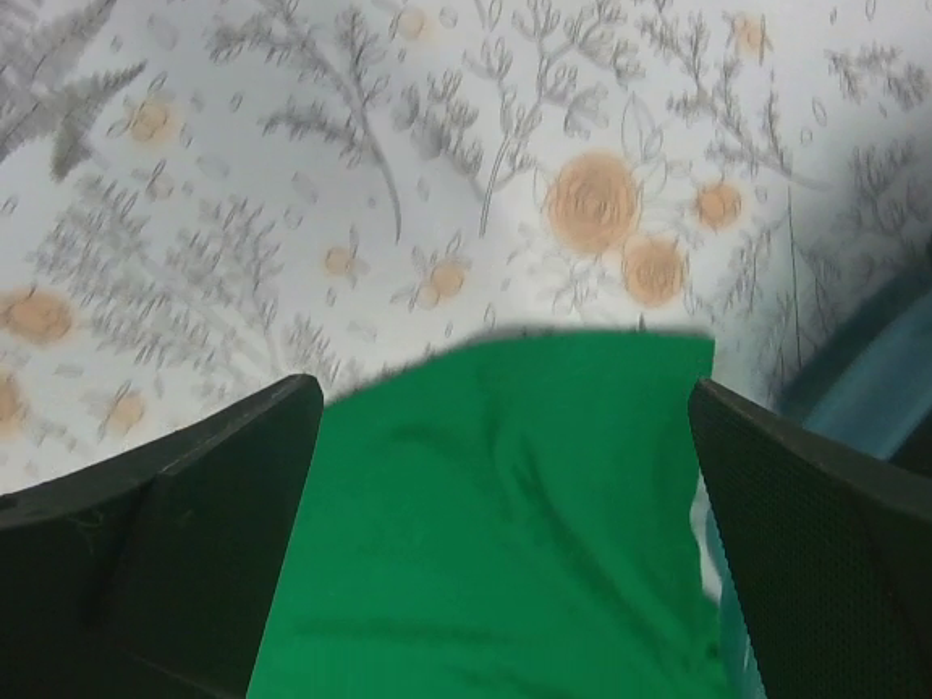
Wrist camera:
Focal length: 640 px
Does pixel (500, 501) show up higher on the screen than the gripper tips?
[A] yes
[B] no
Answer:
B
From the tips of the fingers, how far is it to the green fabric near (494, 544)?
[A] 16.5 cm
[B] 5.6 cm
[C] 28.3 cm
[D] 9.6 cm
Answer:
A
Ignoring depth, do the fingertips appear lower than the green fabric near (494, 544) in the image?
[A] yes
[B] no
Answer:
B
